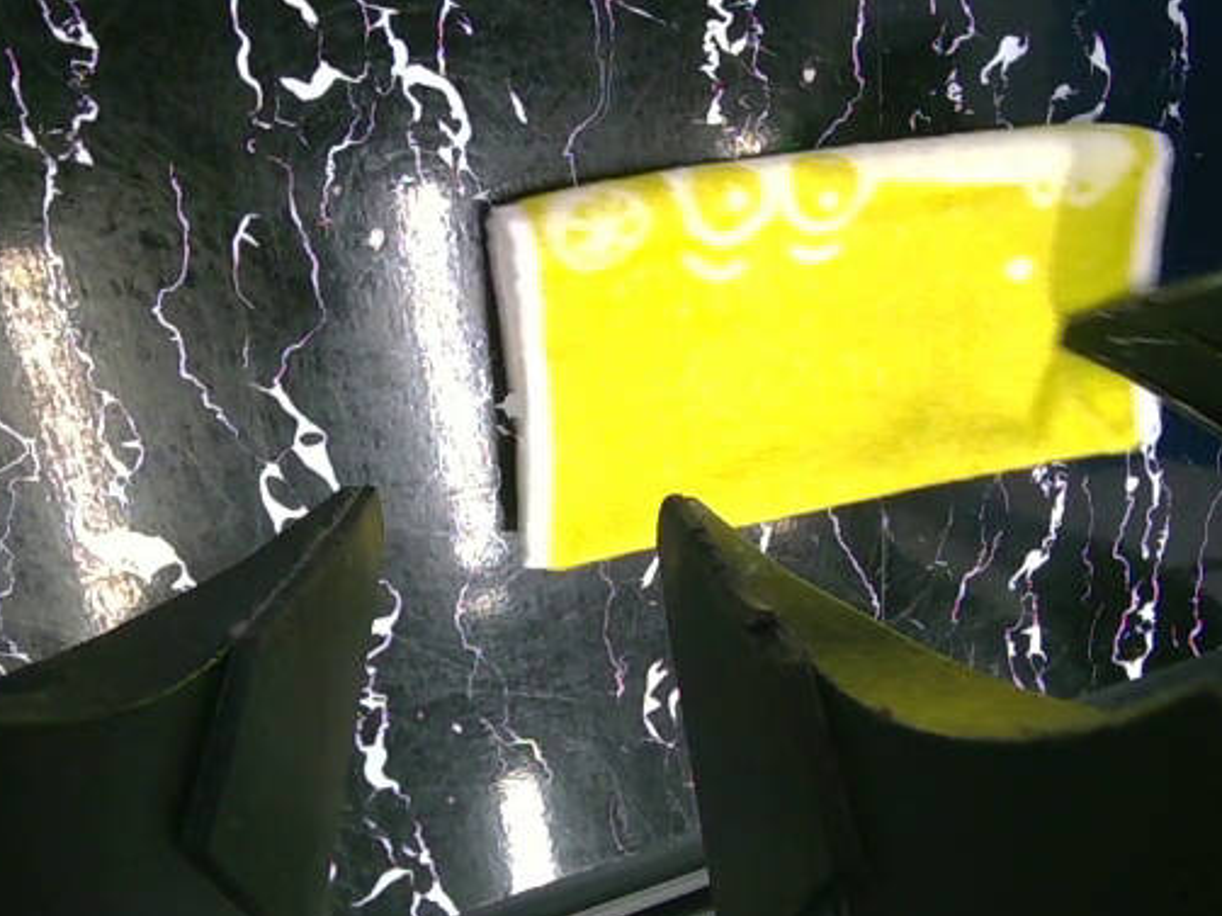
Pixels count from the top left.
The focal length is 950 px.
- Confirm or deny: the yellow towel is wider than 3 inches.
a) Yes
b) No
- a) Yes
